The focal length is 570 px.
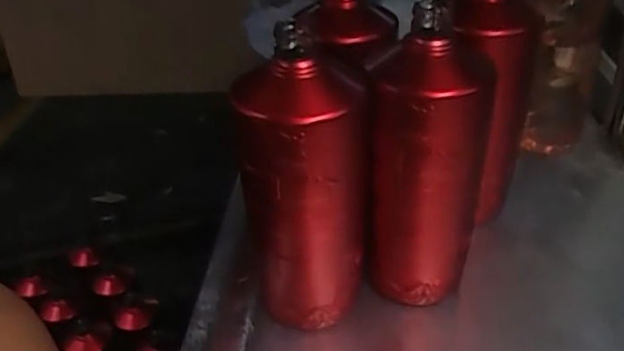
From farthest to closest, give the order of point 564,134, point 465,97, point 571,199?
point 564,134
point 571,199
point 465,97

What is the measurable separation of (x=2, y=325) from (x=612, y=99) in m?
0.587

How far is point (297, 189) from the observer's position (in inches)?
13.03

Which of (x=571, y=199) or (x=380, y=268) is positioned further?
(x=571, y=199)

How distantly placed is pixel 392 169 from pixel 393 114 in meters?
0.035

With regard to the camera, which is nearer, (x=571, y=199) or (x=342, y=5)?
(x=342, y=5)

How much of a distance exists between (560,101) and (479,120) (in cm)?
33.4

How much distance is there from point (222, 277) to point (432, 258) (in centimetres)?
16.6

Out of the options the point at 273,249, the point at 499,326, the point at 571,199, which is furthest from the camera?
the point at 571,199

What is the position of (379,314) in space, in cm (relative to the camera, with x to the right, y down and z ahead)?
(5.0, 10.2, 42.1)

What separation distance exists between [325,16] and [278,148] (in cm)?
16.2

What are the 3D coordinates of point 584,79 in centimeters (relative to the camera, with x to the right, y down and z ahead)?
(28.7, -10.1, 60.5)

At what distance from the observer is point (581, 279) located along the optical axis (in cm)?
45.6

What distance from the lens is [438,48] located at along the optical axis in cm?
35.0

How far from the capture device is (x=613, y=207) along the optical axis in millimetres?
542

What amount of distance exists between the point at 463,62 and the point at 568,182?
0.273 meters

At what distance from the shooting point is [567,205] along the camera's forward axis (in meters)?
0.557

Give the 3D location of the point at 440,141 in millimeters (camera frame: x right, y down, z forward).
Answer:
(74, -20, 334)

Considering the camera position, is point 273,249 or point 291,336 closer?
point 273,249

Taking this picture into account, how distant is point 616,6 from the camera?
0.536 m

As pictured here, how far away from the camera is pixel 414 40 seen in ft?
1.154

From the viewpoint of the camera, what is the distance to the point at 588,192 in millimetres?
567

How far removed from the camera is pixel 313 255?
366mm
